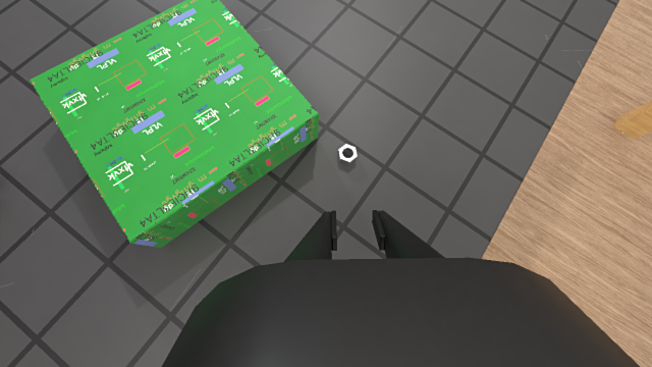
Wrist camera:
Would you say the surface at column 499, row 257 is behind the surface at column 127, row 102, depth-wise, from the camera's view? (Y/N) Y.
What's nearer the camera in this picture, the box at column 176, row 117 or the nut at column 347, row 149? The box.
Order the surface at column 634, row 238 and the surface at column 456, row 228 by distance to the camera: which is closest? The surface at column 456, row 228.
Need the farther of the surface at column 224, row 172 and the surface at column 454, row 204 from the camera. The surface at column 454, row 204.
